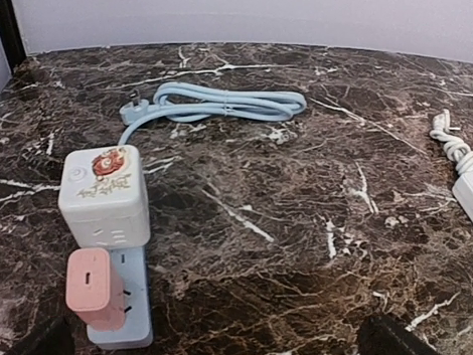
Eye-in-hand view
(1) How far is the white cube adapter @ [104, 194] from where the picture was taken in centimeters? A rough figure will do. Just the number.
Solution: 21
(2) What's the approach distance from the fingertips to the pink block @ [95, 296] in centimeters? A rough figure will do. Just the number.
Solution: 7
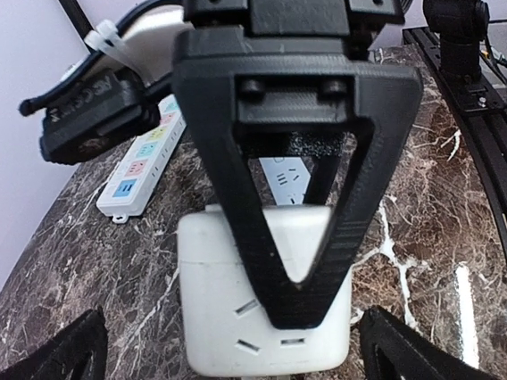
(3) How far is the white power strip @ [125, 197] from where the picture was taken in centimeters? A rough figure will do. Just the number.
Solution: 41
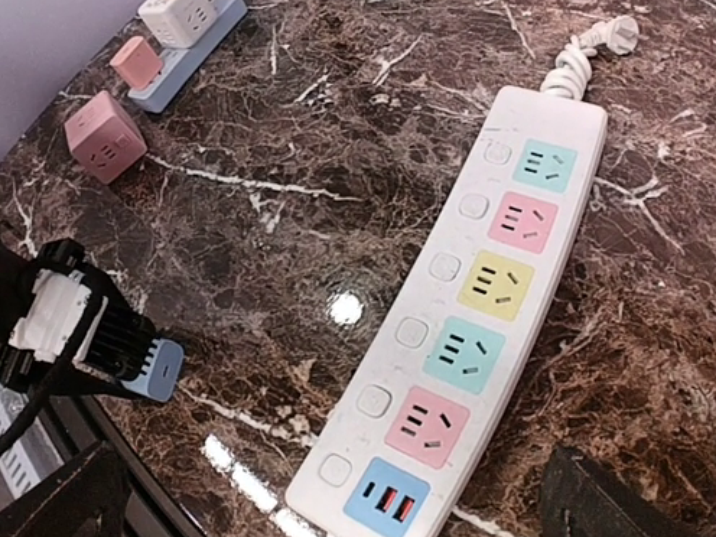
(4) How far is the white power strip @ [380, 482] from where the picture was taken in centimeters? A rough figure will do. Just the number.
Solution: 22
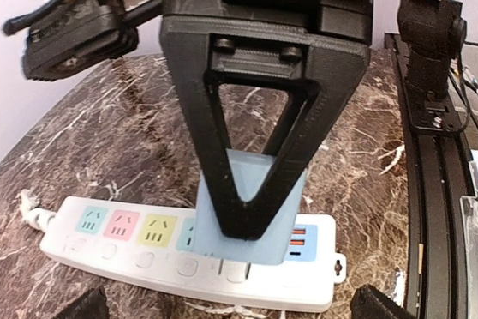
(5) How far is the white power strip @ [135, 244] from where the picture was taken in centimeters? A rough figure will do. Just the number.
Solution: 25
